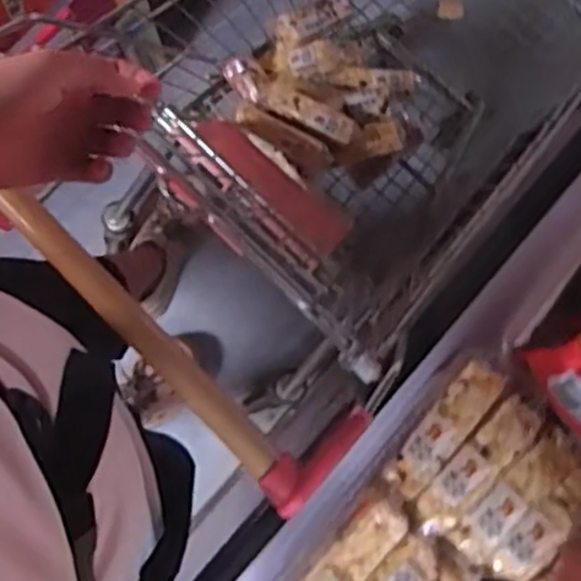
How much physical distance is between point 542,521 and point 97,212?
3.346 feet

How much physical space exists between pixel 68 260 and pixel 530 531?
1.345 feet

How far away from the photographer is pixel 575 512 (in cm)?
64.0

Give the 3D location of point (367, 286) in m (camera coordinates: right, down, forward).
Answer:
(0.106, -0.012, 1.099)

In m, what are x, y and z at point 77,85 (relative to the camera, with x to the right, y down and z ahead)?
(-0.128, -0.124, 0.434)

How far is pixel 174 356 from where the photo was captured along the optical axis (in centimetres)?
58.0

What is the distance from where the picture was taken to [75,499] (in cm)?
39.3

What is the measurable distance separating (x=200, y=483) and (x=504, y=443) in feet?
3.051

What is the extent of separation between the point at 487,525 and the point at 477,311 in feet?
0.766

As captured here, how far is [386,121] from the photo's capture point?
1055 millimetres

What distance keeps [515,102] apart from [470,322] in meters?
0.824

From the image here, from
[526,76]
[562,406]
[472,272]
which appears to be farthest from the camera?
[526,76]

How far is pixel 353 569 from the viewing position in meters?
0.610

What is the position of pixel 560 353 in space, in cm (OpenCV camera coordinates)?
(20.3, 4.3, 60.8)

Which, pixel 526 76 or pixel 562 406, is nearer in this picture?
pixel 562 406

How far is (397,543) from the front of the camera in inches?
24.49

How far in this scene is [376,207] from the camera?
3.678 ft

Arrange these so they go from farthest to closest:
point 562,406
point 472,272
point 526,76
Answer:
1. point 526,76
2. point 472,272
3. point 562,406

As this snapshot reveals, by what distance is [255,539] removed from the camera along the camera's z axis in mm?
777

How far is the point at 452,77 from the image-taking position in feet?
4.848

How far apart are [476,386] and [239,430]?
19.9 cm

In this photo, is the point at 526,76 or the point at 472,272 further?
the point at 526,76
